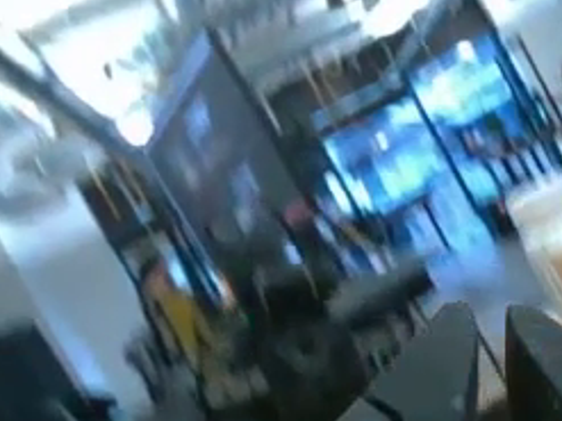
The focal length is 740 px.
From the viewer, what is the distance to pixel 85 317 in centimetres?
447.7

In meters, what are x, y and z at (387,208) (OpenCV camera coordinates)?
(0.690, -0.014, 4.673)

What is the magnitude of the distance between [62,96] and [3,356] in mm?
1442

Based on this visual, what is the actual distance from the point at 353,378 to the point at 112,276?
410.6 cm

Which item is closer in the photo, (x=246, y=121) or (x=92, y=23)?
(x=246, y=121)

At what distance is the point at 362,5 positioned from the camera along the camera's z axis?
15.585 feet

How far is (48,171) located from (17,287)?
67.6 cm

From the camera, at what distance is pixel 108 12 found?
161.15 inches

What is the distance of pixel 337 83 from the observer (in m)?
4.737

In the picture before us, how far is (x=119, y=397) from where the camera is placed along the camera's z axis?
171.23 inches

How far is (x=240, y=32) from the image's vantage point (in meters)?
4.700

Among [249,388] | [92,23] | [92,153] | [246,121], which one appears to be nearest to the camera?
[249,388]

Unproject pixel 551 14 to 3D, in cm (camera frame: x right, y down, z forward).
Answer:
(175.7, -128.1, 456.1)

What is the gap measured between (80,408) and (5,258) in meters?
0.928

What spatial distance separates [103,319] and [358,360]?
13.305 ft

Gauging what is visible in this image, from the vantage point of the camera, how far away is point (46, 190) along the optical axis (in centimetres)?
454.8

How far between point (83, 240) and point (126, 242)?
0.789 feet

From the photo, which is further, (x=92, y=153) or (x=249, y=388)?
(x=92, y=153)

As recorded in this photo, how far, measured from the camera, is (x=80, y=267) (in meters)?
4.533

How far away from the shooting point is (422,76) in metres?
4.700

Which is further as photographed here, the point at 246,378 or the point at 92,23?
the point at 92,23

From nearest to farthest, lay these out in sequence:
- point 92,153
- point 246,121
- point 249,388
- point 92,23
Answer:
1. point 249,388
2. point 246,121
3. point 92,23
4. point 92,153

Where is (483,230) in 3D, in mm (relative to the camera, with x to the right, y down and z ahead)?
(1311, 134, 4635)
